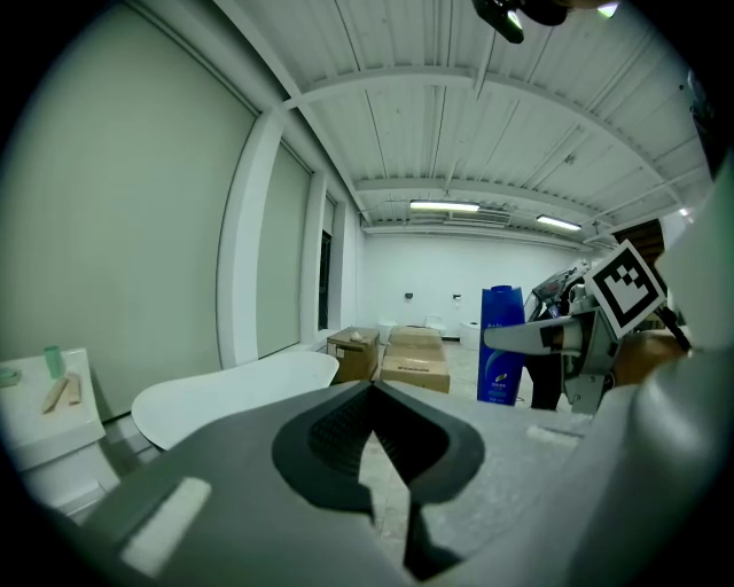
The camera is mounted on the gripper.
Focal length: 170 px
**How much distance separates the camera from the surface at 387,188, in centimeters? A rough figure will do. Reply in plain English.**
In camera coordinates, the surface at 387,188 has a depth of 236 centimeters.

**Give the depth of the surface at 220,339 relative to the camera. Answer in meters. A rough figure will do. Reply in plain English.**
From where the picture was taken, the surface at 220,339 is about 0.94 meters away.

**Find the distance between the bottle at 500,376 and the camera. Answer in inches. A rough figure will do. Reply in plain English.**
In this image, the depth of the bottle at 500,376 is roughly 7 inches.

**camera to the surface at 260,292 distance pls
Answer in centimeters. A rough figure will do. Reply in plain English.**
From the viewpoint of this photo, the surface at 260,292 is 132 centimeters away.

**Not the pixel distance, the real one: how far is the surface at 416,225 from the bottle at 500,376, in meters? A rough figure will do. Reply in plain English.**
The real-world distance between the surface at 416,225 and the bottle at 500,376 is approximately 3.65 meters.

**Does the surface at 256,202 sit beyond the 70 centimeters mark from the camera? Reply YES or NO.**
YES.

